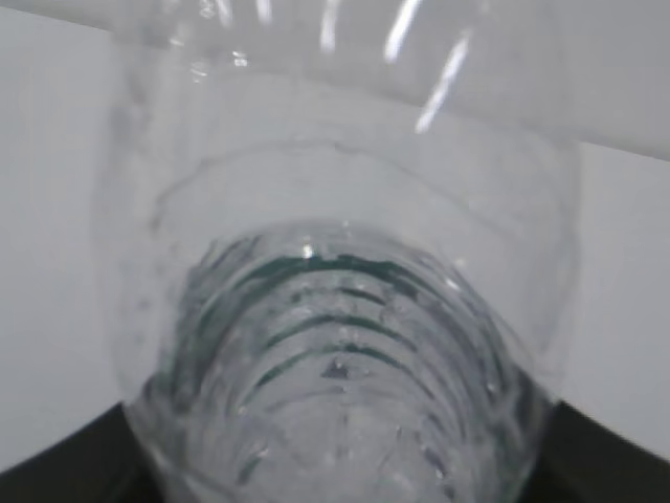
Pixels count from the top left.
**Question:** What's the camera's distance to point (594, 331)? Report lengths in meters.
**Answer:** Depth: 0.272 metres.

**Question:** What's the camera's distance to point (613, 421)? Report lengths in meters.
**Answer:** Depth: 0.230 metres.

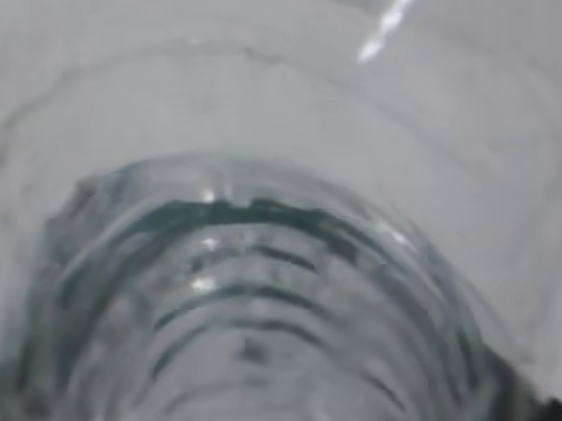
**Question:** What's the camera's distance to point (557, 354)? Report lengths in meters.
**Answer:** Depth: 0.277 metres.

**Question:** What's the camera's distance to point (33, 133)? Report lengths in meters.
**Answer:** Depth: 0.264 metres.

